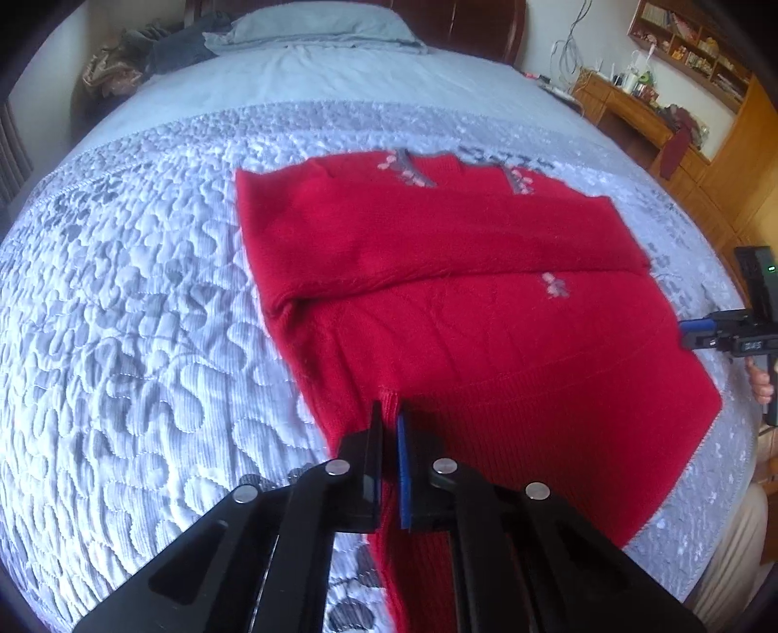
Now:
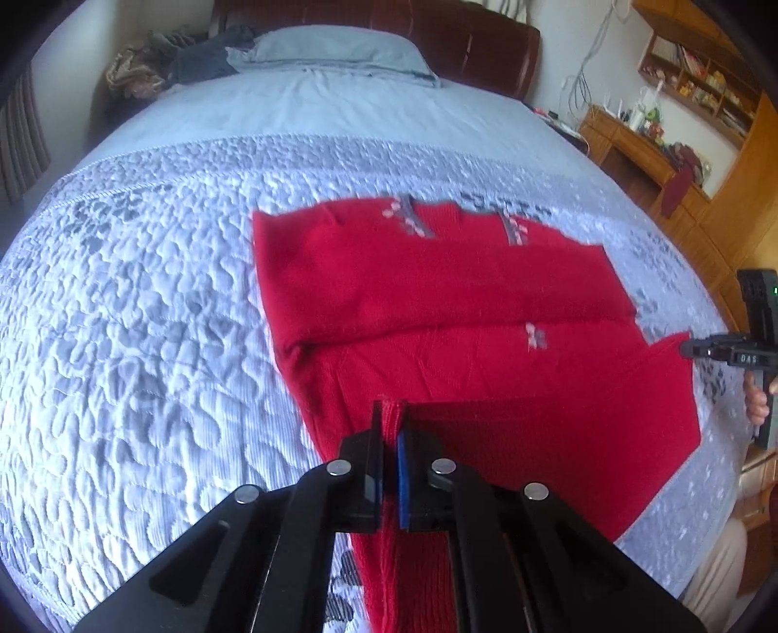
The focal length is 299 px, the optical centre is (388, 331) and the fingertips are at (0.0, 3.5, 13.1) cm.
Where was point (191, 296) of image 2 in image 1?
[171, 266]
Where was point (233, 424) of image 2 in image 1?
[217, 401]
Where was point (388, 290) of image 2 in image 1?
[389, 239]
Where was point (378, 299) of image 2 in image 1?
[378, 249]
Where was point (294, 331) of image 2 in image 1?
[285, 287]
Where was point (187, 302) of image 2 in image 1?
[167, 272]
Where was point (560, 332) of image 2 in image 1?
[580, 281]
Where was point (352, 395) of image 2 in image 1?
[356, 355]
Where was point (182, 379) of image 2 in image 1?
[161, 355]
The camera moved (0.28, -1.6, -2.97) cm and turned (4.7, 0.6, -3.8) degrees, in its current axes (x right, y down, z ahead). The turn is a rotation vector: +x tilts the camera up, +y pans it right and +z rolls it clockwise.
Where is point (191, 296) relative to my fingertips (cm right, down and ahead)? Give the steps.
In image 1: (171, 266)
Lens distortion: too large to triangulate
Estimated depth ~ 20.6 cm
Right of the camera ~ -16.2 cm
Down from the camera ~ -2.9 cm
From the fingertips = (right, down, depth) - fingertips = (-16.2, -2.9, 20.6) - (0.0, 3.5, 13.1) = (-16.2, -6.4, 7.5) cm
If I closed now, would that point be between the fingertips? no
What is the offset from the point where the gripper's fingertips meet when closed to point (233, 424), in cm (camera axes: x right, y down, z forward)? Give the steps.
In image 1: (217, 401)
Lens distortion: large, but it has little effect on this depth
With the camera's turn undone = (217, 401) rotated by (-4.7, -0.6, 3.8) degrees = (204, 416)
Shift in x = 204 - 233 = -29 px
Pixels from centre = 204 - 388 = -184 px
Depth = (focal length * move right - pixels from centre * move ahead) / shift = (299 * 0.28 - (-184) * (-2.97)) / (-29) = (83.72 - 546.48) / (-29) = -462.76 / (-29) = 16.0 cm
Right of the camera ~ -9.6 cm
Down from the camera ~ 5.7 cm
From the fingertips = (right, down, depth) - fingertips = (-9.6, 5.7, 16.0) - (0.0, 3.5, 13.1) = (-9.6, 2.2, 2.9) cm
If I closed now, would that point be between the fingertips? no
